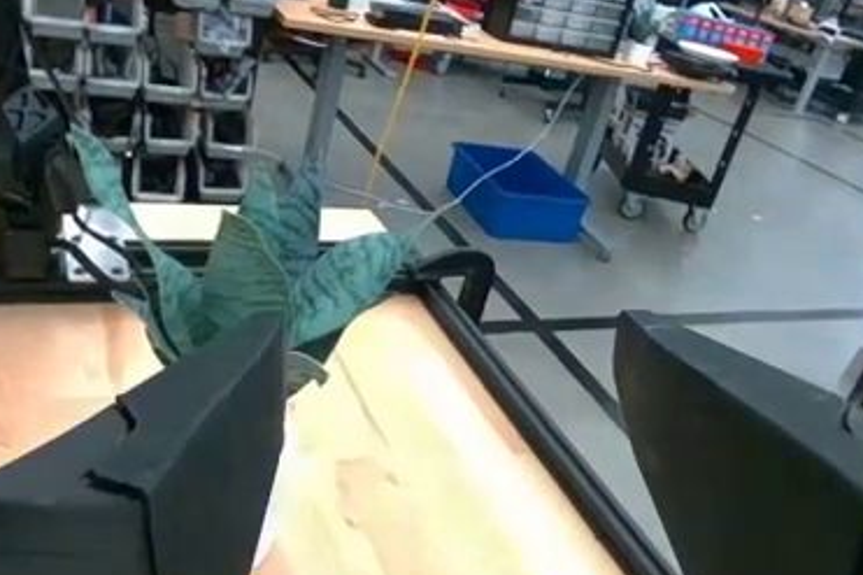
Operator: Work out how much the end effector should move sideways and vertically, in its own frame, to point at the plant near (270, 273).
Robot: 5.8 cm to the left; 8.8 cm down.
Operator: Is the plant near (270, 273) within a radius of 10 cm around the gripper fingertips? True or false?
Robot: False.
